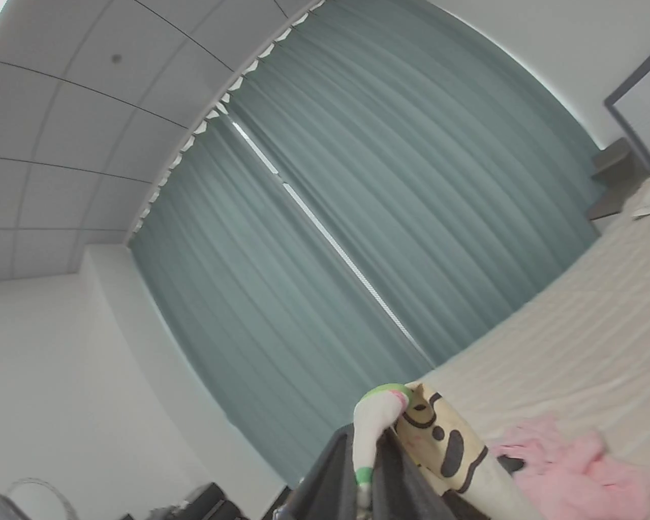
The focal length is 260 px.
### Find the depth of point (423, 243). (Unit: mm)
About 1416 millimeters

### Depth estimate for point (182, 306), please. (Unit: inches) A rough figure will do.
About 85 inches

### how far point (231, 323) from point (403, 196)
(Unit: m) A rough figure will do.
About 1.52 meters

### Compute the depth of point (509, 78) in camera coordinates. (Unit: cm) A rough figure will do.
About 121 centimeters

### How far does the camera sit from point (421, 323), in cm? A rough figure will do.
About 141 centimeters

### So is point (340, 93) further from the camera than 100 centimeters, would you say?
Yep

